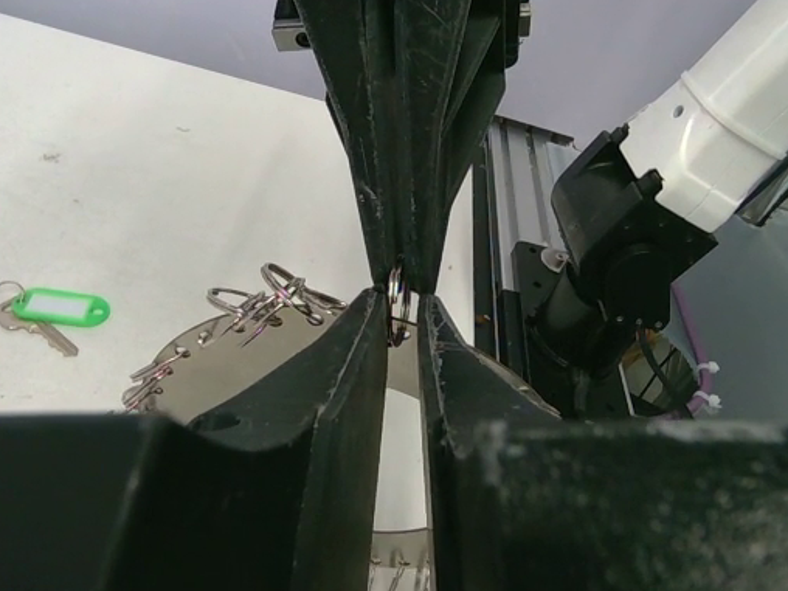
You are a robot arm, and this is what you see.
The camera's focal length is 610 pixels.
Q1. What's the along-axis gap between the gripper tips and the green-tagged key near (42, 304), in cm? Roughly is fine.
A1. Approx. 10 cm.

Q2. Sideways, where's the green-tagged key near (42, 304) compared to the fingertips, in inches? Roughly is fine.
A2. Maybe 8 in left.

